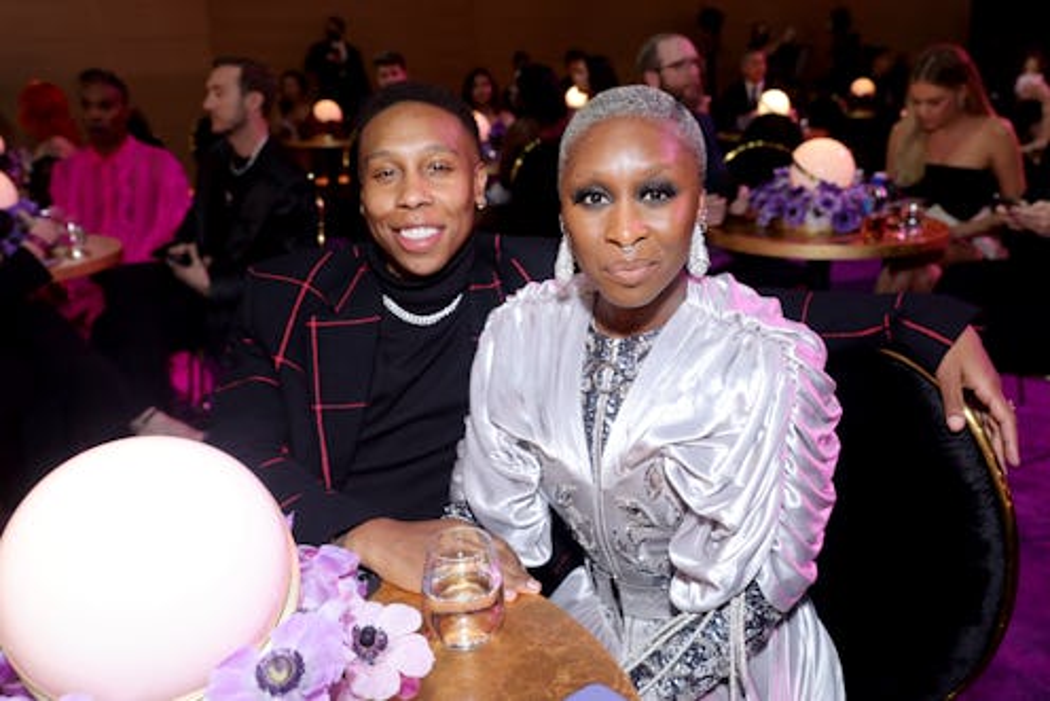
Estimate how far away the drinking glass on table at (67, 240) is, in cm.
442.6
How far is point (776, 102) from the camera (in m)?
6.58
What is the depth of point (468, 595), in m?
1.44
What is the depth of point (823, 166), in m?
4.49
